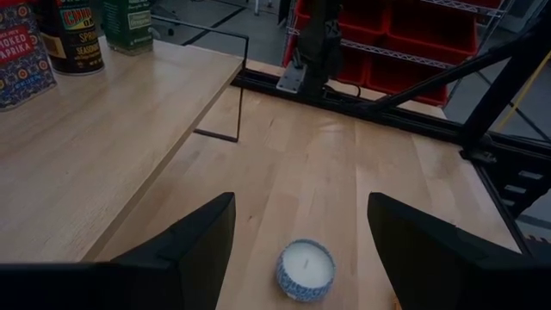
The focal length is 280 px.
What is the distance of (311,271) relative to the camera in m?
0.292

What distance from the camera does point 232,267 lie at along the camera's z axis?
31.3cm

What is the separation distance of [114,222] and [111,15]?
276 mm

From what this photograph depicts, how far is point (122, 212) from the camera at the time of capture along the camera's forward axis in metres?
0.176

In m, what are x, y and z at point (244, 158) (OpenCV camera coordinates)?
(-0.054, 0.001, 0.464)

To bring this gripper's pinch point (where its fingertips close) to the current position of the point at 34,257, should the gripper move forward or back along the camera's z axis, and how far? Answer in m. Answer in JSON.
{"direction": "forward", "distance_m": 0.032}

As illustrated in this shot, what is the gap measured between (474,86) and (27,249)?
3.899m

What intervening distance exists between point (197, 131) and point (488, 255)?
477 mm

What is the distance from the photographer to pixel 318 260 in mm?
304

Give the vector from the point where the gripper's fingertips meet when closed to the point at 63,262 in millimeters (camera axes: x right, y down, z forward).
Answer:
(-120, 35, 32)

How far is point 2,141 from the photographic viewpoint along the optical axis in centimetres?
20.1

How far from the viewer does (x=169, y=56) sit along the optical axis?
37.0cm

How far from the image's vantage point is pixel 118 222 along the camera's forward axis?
6.77 inches

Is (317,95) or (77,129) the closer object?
(77,129)

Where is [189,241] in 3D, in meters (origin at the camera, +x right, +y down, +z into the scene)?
(-0.021, 0.020, 0.067)

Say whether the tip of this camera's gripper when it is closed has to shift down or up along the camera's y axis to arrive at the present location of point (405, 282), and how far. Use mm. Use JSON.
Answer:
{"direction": "down", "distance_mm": 18}

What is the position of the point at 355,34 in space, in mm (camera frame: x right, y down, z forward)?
(497, -786, 1779)

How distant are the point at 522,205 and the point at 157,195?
0.784 metres

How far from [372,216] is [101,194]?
6.62 inches

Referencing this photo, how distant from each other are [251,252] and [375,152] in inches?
13.02

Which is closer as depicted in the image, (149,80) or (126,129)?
(126,129)

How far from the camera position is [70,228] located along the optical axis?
0.514 feet

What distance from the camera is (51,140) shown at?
21.0cm

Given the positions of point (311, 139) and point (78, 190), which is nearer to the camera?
point (78, 190)

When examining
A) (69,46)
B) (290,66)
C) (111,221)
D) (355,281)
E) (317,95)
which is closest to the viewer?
(111,221)

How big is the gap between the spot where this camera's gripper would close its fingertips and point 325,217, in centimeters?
29.9

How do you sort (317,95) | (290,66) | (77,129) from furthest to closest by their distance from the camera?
(290,66) → (317,95) → (77,129)
